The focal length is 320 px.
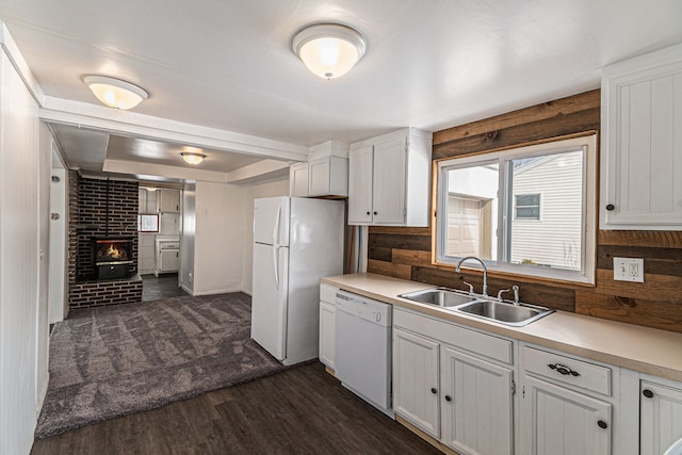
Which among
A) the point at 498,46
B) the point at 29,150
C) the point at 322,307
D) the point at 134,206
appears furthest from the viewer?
the point at 134,206

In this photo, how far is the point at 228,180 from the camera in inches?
241

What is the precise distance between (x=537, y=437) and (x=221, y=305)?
4714 mm

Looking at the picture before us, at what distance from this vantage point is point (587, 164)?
2037mm

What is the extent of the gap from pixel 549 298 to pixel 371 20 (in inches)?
79.5

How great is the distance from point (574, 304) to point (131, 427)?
3.11 meters

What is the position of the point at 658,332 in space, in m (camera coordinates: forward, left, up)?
(1.66, -1.65, -0.55)

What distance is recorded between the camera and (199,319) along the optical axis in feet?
14.9

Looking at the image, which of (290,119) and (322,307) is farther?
(322,307)

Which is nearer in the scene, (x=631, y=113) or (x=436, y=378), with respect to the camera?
(x=631, y=113)

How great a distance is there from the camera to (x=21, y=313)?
5.72ft

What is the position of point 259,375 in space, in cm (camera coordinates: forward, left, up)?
(297, 76, -138)

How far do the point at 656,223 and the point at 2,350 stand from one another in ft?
10.0

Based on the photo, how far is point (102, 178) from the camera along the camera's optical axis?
5.77m

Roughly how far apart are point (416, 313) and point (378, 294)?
36cm

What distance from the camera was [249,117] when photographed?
262cm

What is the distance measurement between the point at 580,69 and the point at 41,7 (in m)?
2.57

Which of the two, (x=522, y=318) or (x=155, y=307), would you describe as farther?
(x=155, y=307)

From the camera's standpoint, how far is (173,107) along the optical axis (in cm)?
242

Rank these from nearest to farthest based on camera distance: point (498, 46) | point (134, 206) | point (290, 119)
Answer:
point (498, 46) → point (290, 119) → point (134, 206)

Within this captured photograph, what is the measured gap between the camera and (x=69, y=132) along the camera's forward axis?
2.85 metres

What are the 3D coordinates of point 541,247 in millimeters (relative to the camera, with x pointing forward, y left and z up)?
(2273, -1434, -145)

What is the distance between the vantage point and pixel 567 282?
6.79ft
